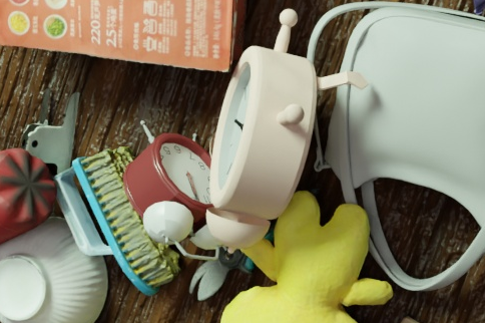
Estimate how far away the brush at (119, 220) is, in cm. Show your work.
Edge pixels: (93, 154), (157, 291)
Physical span across the line of sight ≈ 13.5 cm
Span in the image = √((157 - 93)² + (291 - 154)²) = 151 px
Focal length ≈ 920 px
Depth = focal length · physical span / span in the image = 920 · 13.5 / 151 = 82.3 cm
